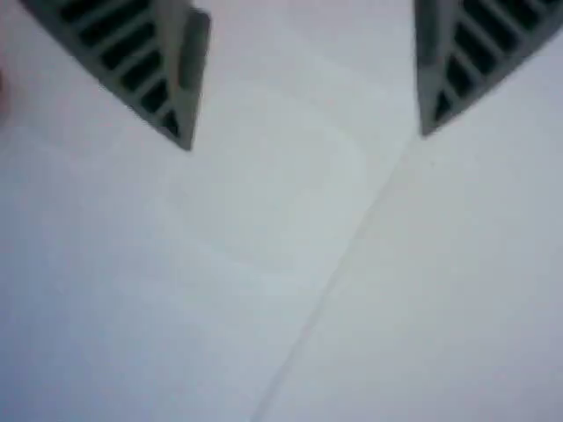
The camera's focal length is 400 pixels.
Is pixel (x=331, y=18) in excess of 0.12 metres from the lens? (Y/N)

Y

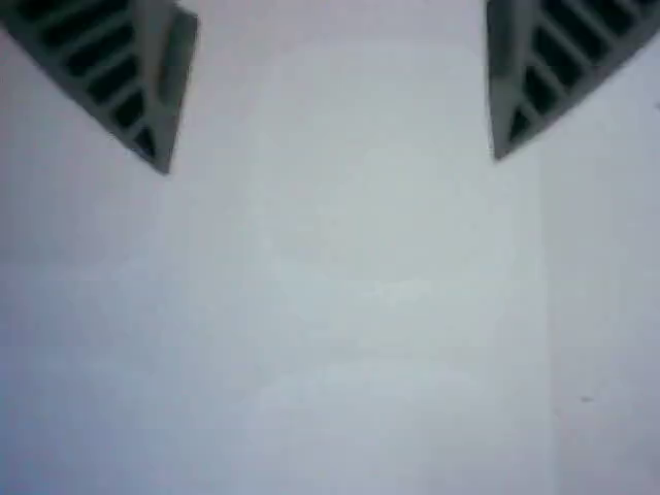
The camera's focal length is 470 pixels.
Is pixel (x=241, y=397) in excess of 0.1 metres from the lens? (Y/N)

Y

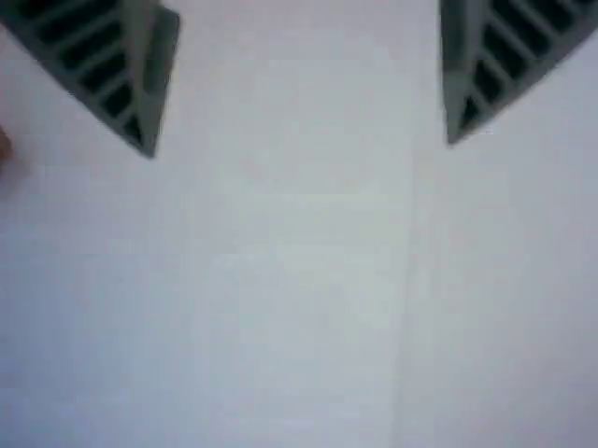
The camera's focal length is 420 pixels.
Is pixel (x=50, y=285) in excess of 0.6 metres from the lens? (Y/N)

N

